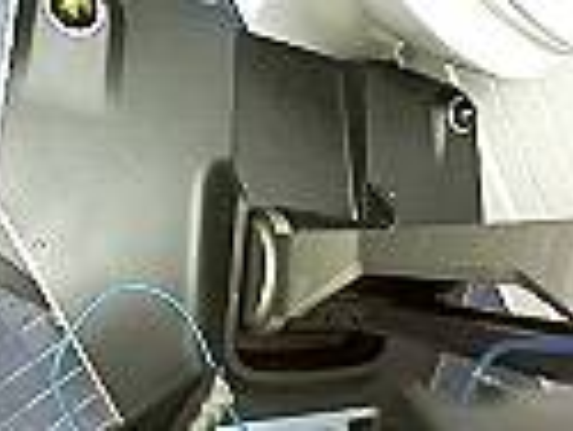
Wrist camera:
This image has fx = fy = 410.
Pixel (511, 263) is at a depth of 206 mm.
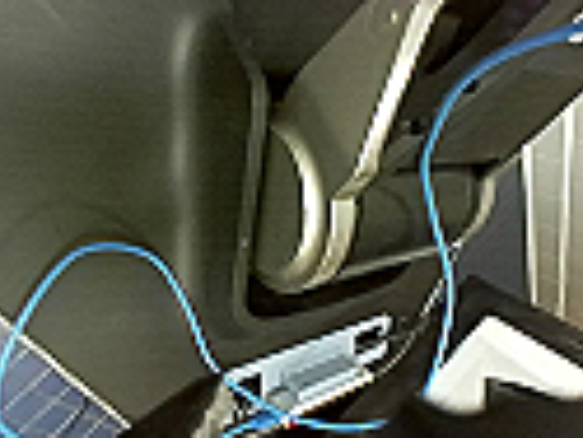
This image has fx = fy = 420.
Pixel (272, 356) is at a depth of 373 mm.
